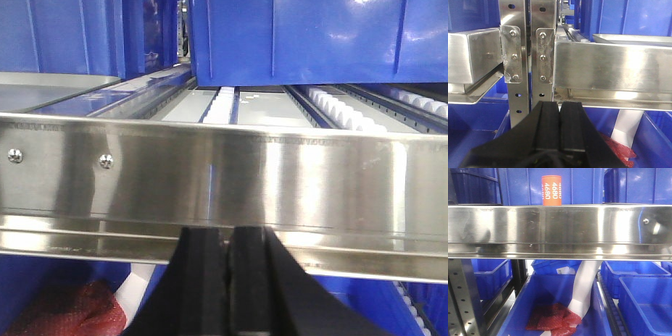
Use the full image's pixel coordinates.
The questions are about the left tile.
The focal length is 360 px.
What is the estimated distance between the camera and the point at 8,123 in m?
0.21

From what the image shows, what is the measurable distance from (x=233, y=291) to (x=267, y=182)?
0.14 metres

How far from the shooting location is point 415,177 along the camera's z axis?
0.21 metres

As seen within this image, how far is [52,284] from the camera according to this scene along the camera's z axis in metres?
0.86

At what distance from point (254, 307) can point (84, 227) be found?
17.8cm

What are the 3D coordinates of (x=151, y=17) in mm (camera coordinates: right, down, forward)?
(-126, -261, 611)

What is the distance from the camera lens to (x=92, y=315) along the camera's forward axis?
780 mm

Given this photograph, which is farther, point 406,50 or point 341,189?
point 406,50

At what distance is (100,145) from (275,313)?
0.16m

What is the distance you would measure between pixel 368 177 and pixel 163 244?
5.22 inches

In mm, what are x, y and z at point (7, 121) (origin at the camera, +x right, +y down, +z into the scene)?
(-128, -28, 212)

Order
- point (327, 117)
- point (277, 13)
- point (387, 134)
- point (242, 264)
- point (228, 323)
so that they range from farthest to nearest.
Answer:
point (277, 13), point (327, 117), point (387, 134), point (242, 264), point (228, 323)

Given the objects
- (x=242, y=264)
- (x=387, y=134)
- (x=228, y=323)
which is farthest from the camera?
(x=387, y=134)

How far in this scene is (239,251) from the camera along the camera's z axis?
103 mm

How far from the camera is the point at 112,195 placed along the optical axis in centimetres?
22.3

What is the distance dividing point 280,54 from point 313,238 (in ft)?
1.34

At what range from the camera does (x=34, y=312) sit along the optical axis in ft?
2.65

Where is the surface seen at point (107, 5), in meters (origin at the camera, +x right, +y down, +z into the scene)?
(-0.145, -0.202, 0.441)

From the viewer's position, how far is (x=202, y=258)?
0.10 m

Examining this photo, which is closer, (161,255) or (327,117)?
(161,255)

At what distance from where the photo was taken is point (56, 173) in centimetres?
22.0

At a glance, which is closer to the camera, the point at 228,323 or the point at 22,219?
the point at 228,323
